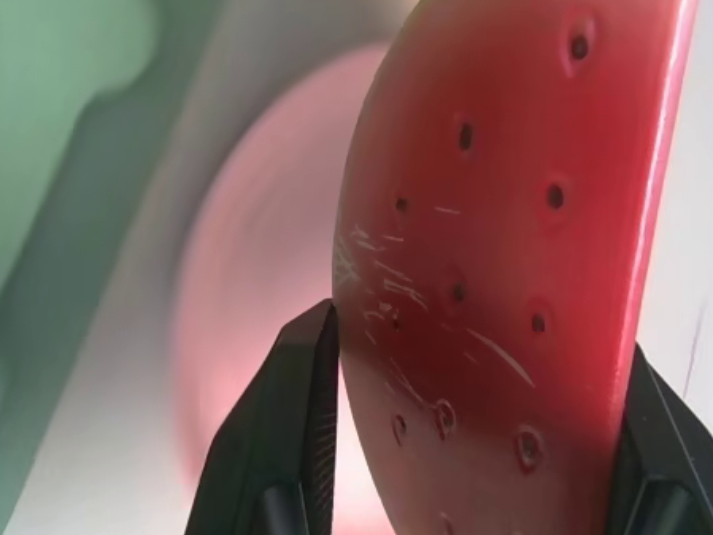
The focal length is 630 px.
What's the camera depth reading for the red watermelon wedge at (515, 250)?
3 in
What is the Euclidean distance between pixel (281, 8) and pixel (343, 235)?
4 in
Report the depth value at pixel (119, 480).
7 in
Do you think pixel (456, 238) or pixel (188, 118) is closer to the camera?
Pixel (456, 238)
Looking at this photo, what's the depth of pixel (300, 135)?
8 in
